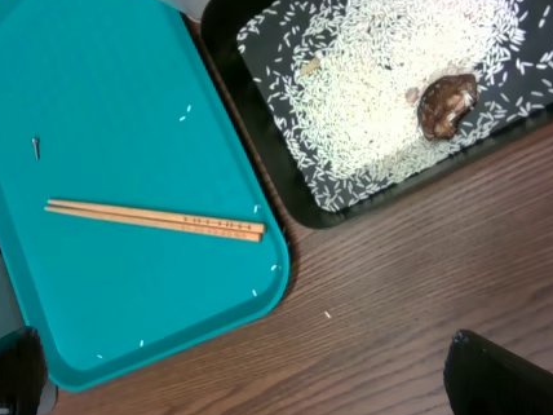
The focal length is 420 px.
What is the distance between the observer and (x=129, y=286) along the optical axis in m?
0.385

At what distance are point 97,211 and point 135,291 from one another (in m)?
0.086

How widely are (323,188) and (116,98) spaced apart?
0.705 feet

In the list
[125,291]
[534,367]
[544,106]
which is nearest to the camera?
[534,367]

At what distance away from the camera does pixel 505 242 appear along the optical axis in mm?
276

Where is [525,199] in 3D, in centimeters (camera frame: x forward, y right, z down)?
(27.1, 15.3, -0.5)

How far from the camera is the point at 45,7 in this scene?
16.17 inches

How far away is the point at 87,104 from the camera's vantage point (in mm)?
395

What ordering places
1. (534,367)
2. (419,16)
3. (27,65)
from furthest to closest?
(27,65) > (419,16) > (534,367)

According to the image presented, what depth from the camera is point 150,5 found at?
14.32 inches

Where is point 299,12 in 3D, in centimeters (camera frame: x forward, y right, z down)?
(31.4, 1.7, -14.7)

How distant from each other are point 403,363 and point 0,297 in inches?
15.50

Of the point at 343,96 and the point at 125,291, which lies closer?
the point at 343,96

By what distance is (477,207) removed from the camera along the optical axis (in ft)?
0.923

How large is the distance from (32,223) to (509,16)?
457mm

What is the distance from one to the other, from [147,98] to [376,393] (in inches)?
11.97

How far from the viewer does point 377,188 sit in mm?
300

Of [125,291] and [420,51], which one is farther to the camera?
[125,291]

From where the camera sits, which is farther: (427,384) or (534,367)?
(427,384)

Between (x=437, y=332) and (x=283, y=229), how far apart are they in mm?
129

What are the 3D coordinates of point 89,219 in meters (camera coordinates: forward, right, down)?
(0.400, -0.184, 0.012)

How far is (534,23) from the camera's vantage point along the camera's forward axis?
26.2cm

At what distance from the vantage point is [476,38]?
0.897 feet
